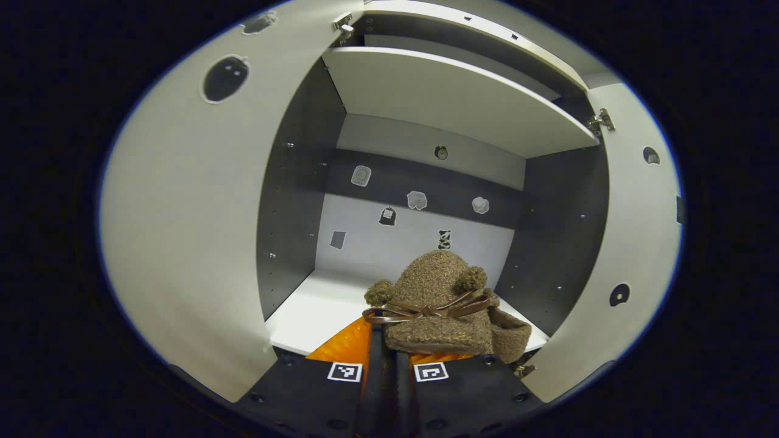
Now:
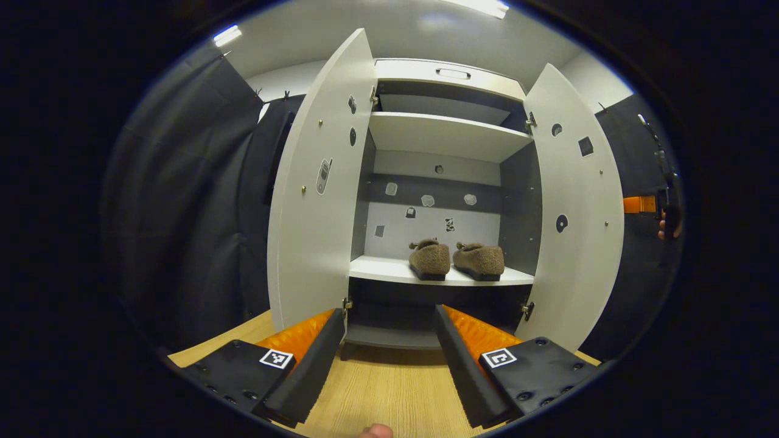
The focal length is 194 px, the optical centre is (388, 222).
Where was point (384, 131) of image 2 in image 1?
[362, 81]
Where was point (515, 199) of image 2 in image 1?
[544, 219]
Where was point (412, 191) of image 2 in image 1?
[395, 183]
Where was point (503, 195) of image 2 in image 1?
[526, 206]
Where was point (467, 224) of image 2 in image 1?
[468, 240]
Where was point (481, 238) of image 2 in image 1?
[484, 262]
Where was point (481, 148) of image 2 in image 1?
[514, 133]
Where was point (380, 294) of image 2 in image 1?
hidden
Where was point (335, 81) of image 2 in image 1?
out of view
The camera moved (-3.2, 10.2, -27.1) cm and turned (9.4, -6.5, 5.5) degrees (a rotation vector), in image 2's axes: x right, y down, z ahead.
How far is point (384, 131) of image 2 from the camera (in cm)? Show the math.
Match in image 1: (362, 81)
Lens distortion: too large to triangulate
Depth by eye ≈ 59.5 cm
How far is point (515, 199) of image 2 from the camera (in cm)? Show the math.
Match in image 1: (544, 219)
Lens distortion: too large to triangulate
Depth by eye ≈ 59.2 cm
